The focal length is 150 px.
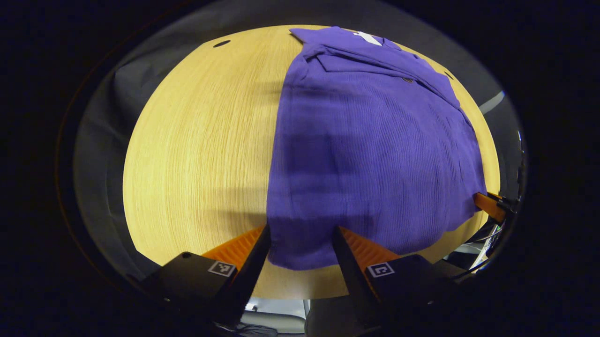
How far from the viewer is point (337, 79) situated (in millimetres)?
166

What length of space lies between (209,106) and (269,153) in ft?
0.437

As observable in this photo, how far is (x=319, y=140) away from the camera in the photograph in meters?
0.154

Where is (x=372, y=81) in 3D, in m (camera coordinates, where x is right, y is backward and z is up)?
(0.109, -0.166, 0.155)

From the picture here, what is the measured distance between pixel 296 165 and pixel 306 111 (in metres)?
0.074

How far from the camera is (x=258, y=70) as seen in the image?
182 mm

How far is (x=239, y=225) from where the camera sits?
143mm

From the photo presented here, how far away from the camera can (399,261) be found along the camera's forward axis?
5.8 centimetres

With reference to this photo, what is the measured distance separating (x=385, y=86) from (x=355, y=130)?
0.393 feet

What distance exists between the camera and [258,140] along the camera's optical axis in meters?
0.158

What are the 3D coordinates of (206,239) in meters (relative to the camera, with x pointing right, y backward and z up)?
(-0.114, -0.140, -0.094)

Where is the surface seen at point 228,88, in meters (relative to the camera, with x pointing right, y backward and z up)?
(-0.109, -0.176, 0.145)

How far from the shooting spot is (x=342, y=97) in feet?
0.527

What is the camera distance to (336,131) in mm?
154

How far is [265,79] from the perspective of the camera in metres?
0.176

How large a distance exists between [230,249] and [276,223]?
6.0 centimetres

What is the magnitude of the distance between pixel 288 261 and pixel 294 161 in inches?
4.83

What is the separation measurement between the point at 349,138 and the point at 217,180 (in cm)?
15.5
